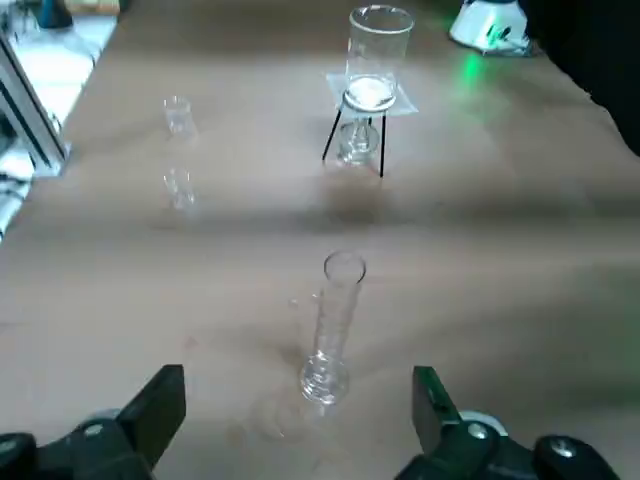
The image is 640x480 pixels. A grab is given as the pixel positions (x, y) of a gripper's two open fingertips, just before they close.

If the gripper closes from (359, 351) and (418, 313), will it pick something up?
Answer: No

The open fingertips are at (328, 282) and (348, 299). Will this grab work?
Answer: No

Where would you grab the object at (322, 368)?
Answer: [[310, 277], [373, 290]]

